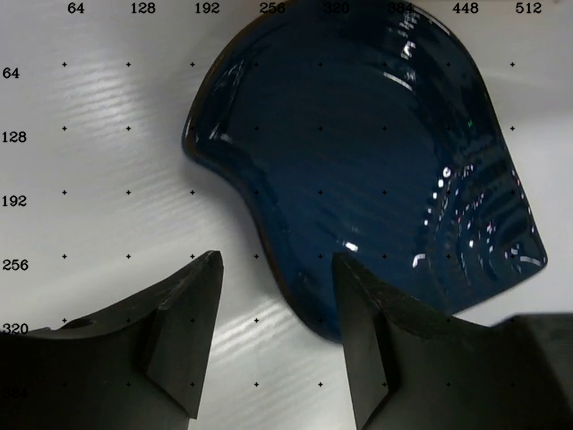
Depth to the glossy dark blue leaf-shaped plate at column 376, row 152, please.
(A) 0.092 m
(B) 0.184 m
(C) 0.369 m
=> B
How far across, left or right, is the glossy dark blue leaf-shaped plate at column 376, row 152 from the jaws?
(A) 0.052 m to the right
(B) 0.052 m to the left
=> A
